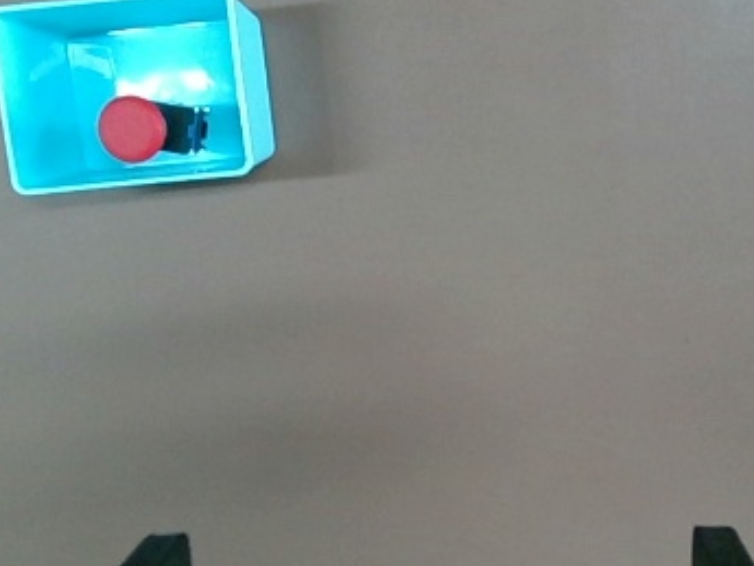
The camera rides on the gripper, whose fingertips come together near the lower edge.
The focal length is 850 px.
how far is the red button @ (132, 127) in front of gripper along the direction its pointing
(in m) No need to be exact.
Approximately 0.32 m.
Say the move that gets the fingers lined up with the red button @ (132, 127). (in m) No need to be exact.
0.20 m to the left; 0.09 m up.
